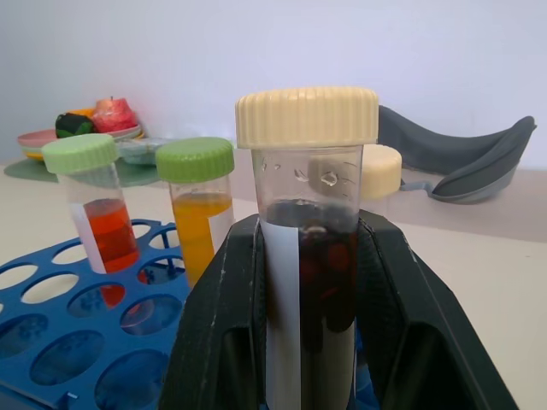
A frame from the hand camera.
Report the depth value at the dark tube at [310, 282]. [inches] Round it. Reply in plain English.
It's about 3 in away.
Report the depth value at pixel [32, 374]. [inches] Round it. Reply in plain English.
It's about 5 in away.
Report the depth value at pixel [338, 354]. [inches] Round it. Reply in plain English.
It's about 3 in away.
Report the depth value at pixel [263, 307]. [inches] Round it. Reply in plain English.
It's about 3 in away.
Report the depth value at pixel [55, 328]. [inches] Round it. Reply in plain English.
It's about 6 in away.
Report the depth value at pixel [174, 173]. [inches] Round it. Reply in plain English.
It's about 6 in away.
